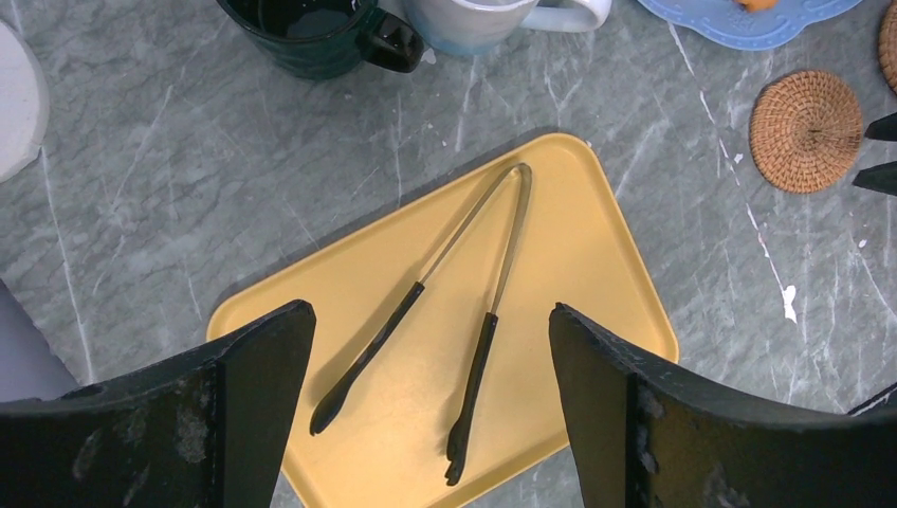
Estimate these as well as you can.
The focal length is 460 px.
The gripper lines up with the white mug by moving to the right.
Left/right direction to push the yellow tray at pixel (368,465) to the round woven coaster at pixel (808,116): right.
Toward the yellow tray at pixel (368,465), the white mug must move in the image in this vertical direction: down.
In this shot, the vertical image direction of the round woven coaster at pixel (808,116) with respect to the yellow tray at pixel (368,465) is up.
